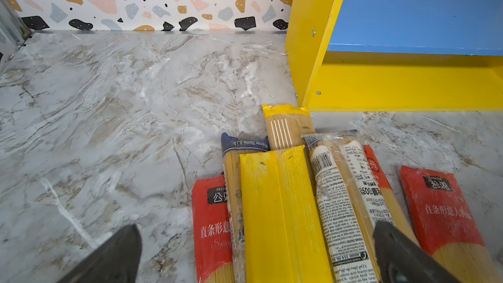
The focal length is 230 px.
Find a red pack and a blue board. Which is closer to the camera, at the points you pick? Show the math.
Red pack: at (213, 250), depth ≈ 26.5 cm
Blue board: at (388, 21), depth ≈ 39.7 cm
Comparison: 26.5 < 39.7
Closer to the camera: red pack
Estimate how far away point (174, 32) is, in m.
0.59
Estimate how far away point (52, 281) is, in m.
0.26
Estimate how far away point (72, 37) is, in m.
0.53
